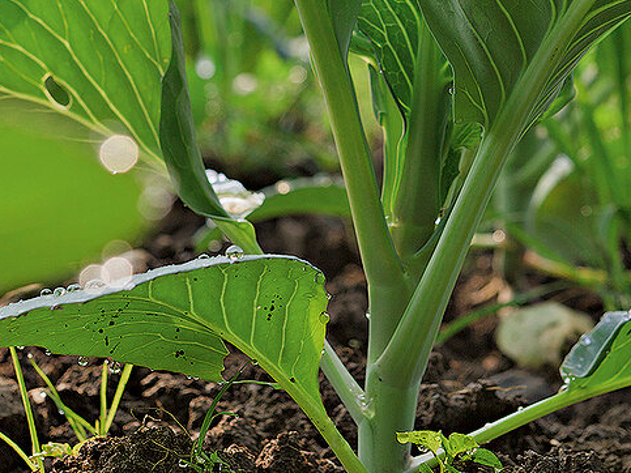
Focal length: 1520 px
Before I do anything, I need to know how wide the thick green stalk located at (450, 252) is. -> 0.8 cm
